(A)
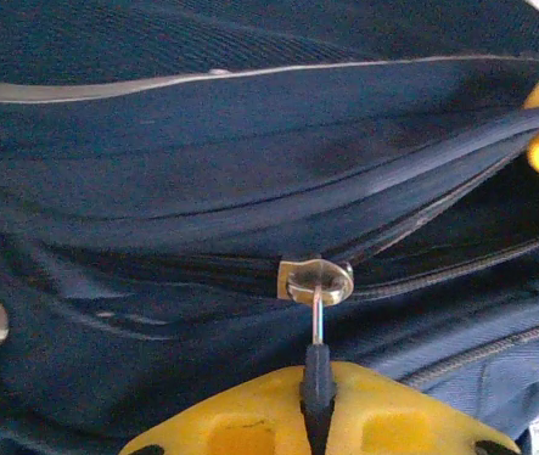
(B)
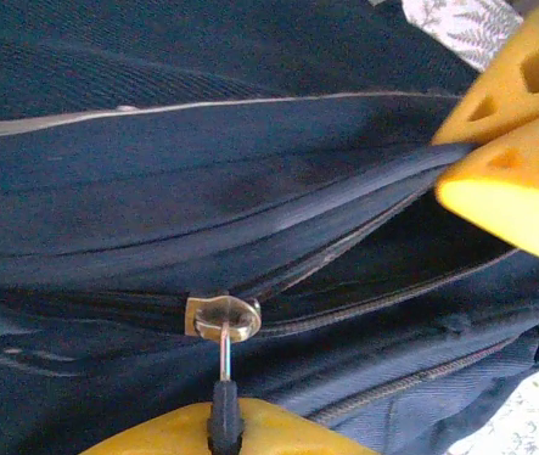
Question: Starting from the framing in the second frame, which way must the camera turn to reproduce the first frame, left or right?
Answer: left

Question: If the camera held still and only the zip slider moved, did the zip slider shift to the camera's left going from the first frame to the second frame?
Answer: yes

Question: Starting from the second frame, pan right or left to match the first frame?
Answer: left

